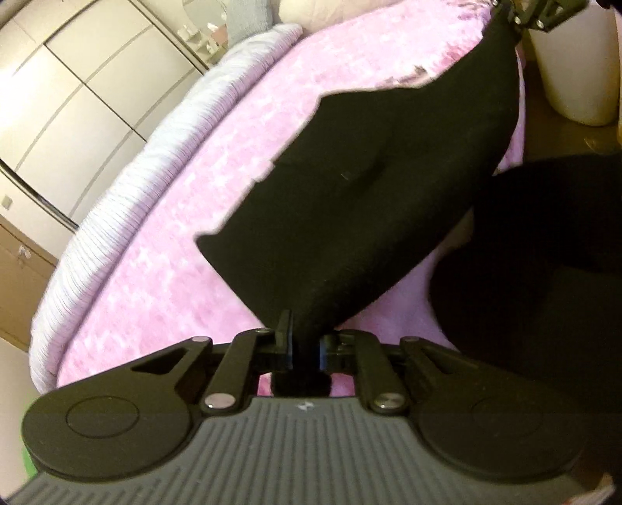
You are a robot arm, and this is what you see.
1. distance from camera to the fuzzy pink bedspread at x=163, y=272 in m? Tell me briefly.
0.589 m, roughly.
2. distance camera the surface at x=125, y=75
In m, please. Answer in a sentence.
It's 1.712 m away.
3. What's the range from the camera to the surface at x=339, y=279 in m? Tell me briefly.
About 0.126 m.
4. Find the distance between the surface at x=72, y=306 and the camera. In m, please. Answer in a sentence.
It's roughly 0.764 m from the lens.
